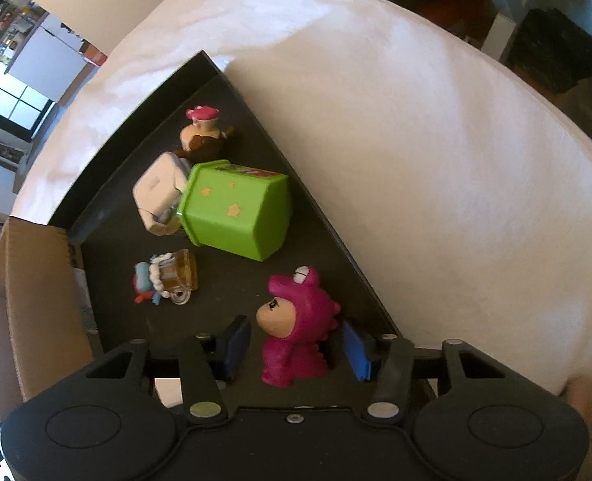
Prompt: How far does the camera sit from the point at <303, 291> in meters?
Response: 0.135

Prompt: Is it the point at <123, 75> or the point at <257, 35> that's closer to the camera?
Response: point at <257, 35>

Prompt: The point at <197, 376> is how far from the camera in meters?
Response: 0.068

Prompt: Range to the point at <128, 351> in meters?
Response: 0.076

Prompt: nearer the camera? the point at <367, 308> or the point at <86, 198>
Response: point at <367, 308>

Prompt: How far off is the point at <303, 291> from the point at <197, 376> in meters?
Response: 0.074

